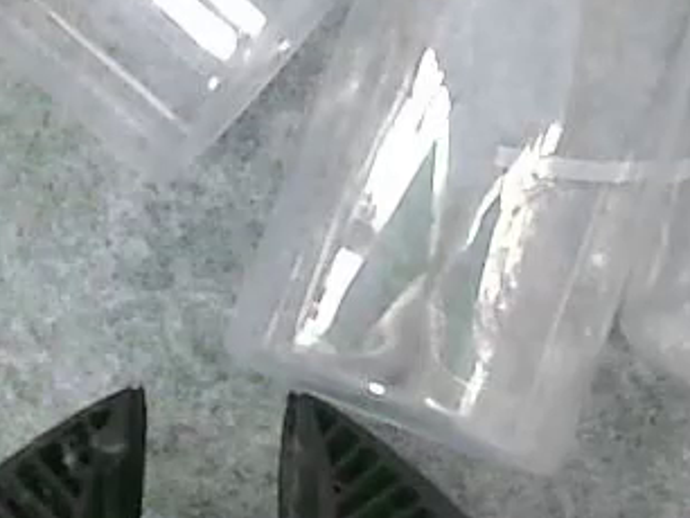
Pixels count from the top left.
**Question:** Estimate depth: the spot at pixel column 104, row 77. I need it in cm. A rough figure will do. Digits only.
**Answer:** 14

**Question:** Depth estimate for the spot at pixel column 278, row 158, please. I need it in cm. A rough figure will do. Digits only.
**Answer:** 14

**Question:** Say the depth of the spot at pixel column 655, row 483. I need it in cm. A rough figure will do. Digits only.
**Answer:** 15

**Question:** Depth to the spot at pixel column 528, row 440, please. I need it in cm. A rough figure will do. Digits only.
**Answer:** 15

